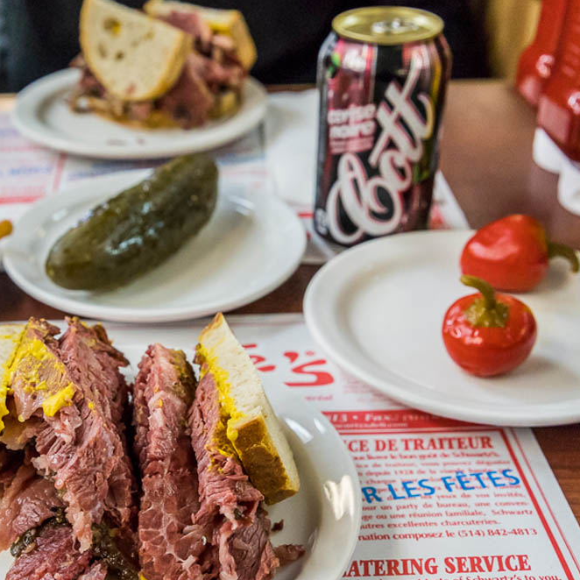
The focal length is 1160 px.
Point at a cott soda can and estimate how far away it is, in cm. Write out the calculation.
Pixel: (378, 122)
Edges: (363, 241), (393, 7)
Span in pixels = √((393 − 363)² + (241 − 7)²) = 236 px
Physical span ≈ 12.4 cm
Distance from the camera = focal length × physical span ÷ span in pixels = 1160 × 12.4 ÷ 236 = 60.9 cm
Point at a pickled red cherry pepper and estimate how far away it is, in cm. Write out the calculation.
Pixel: (488, 330)
Edges: (452, 304), (525, 358)
Span in pixels = √((525 − 452)² + (358 − 304)²) = 91 px
Physical span ≈ 4.2 cm
Distance from the camera = focal length × physical span ÷ span in pixels = 1160 × 4.2 ÷ 91 = 53.5 cm
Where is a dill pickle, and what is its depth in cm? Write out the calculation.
Pixel: (136, 227)
Edges: (53, 281), (216, 171)
Span in pixels = √((216 − 53)² + (281 − 171)²) = 197 px
Physical span ≈ 10.9 cm
Distance from the camera = focal length × physical span ÷ span in pixels = 1160 × 10.9 ÷ 197 = 64.2 cm
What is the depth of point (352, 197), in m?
0.640
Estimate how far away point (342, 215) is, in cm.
64.9
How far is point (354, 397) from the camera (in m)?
0.558
